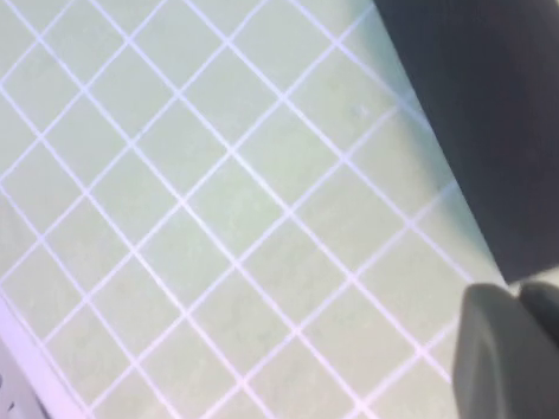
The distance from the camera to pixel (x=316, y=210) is 374 mm.
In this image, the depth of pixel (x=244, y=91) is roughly 387 mm.
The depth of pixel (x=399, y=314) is 351 mm.
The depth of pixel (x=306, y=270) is 370 mm.
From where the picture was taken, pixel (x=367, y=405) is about 348 mm away.
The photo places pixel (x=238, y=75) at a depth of 389 mm.
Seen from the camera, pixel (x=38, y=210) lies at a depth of 412 mm.
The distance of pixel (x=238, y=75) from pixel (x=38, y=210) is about 141 mm.
